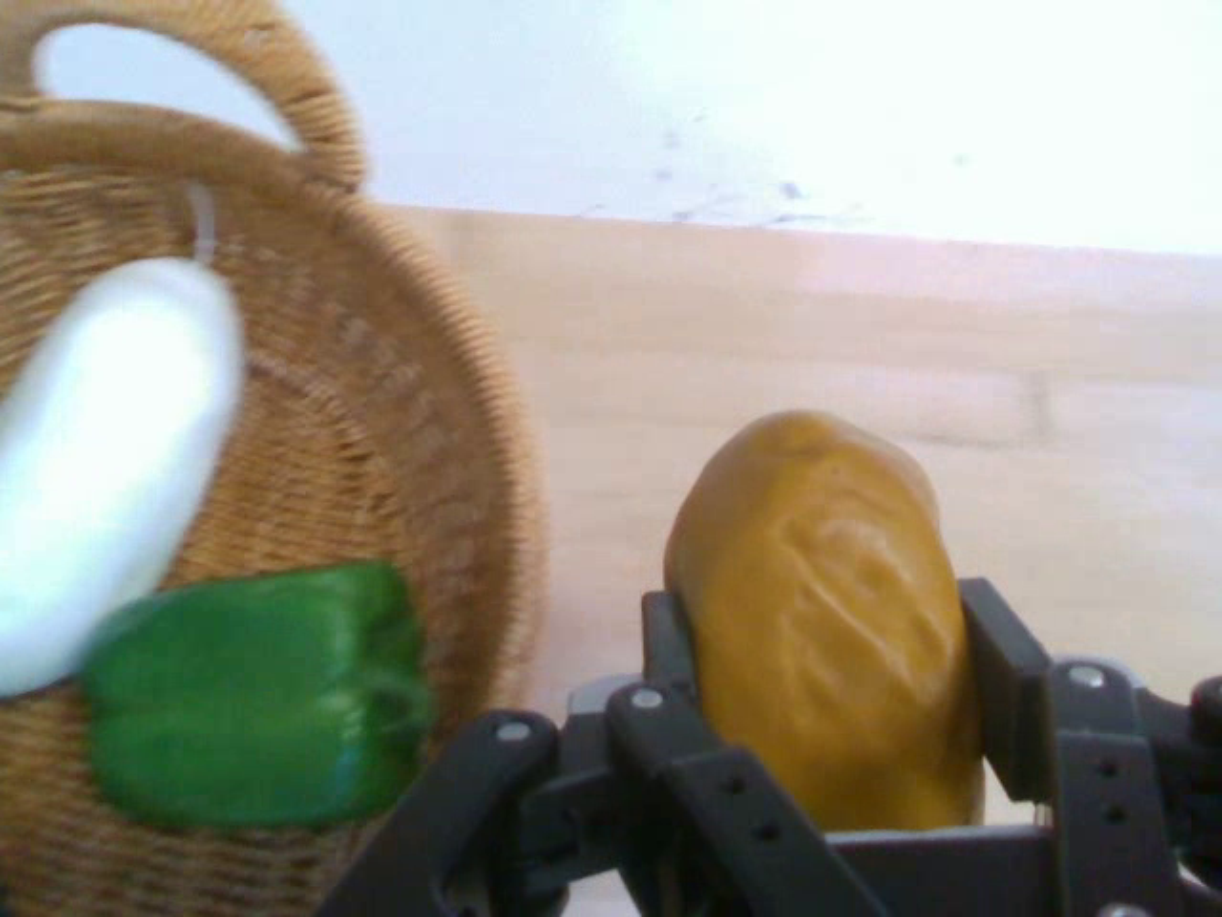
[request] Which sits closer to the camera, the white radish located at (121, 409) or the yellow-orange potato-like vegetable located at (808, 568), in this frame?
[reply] The yellow-orange potato-like vegetable
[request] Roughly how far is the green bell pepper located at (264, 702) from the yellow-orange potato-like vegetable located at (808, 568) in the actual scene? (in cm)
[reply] 17.1 centimetres
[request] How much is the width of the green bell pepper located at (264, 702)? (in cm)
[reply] 8.3 centimetres
